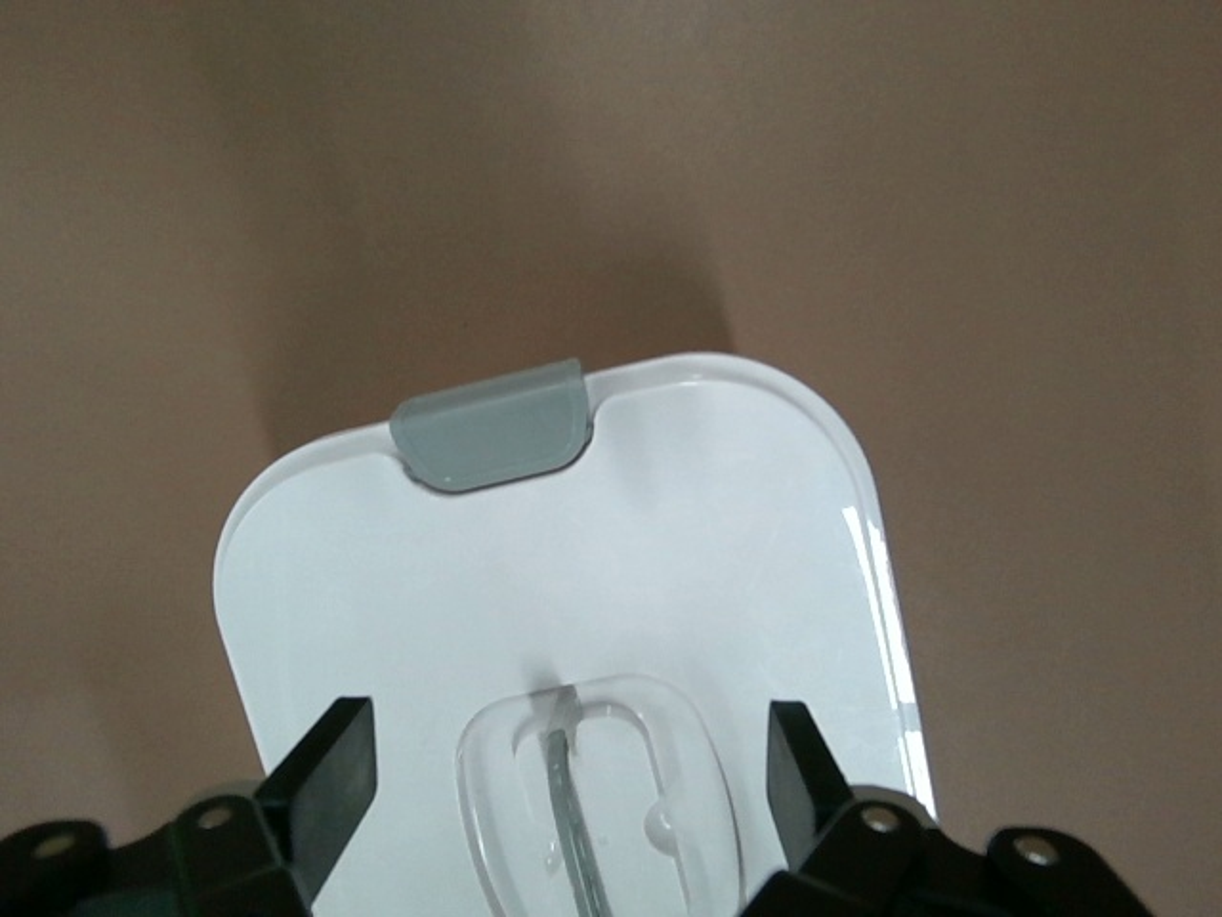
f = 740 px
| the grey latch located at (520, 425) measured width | 3.4cm |
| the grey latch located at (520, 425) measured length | 6.2cm |
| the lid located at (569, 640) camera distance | 25.3cm |
